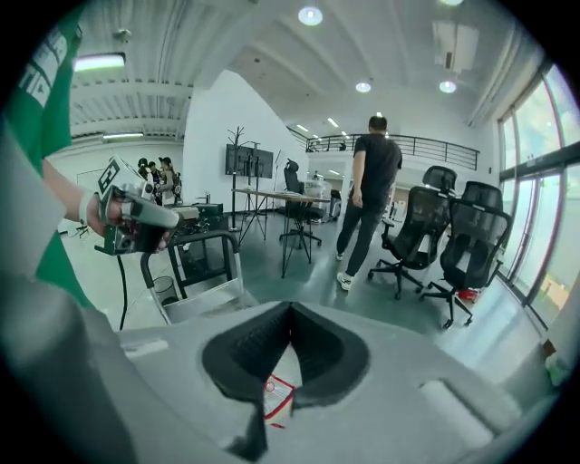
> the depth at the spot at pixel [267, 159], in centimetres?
321.9
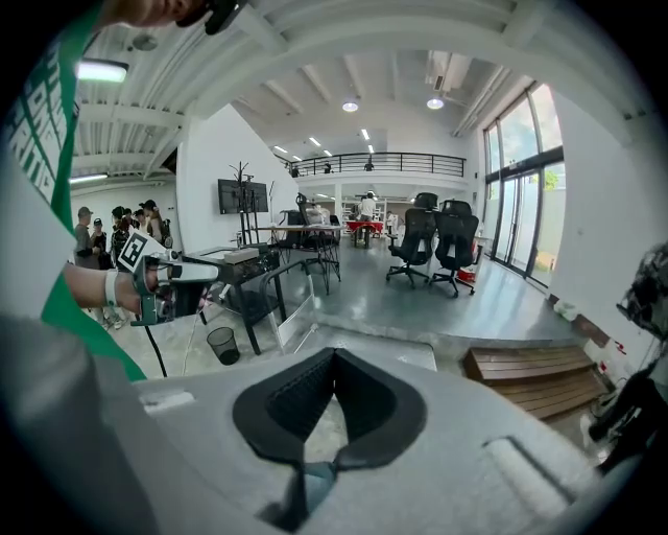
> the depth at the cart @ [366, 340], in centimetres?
127.2
